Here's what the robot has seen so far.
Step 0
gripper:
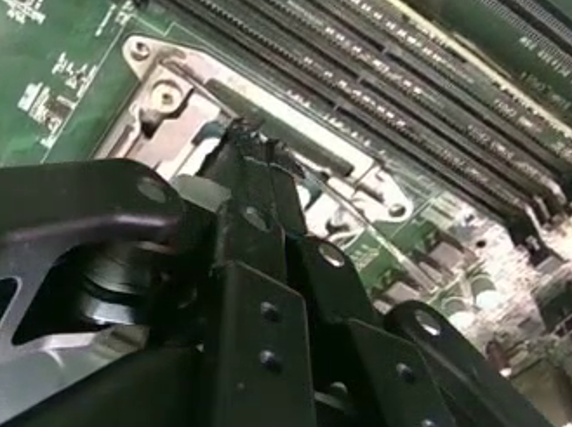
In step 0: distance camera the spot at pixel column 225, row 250 ~10.7 centimetres
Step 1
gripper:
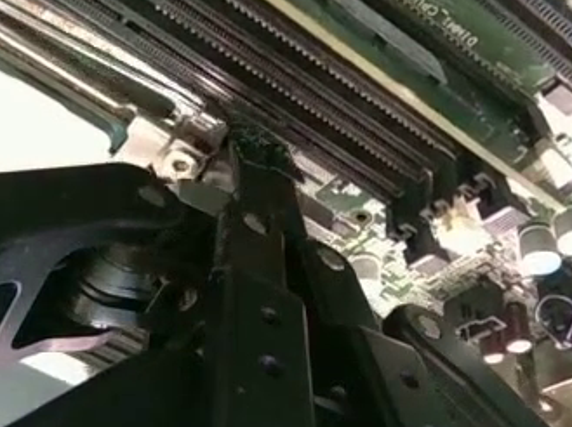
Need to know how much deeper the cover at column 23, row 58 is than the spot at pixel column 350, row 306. ~2.5 centimetres
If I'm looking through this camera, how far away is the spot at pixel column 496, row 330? ~18.1 centimetres
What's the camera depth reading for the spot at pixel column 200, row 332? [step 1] ~9.1 centimetres
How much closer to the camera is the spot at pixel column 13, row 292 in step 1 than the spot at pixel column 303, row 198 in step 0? 12.2 centimetres
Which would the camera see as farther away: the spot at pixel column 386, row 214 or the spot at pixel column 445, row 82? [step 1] the spot at pixel column 386, row 214
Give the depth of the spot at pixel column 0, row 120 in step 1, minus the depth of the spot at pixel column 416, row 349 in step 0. 4.4 centimetres
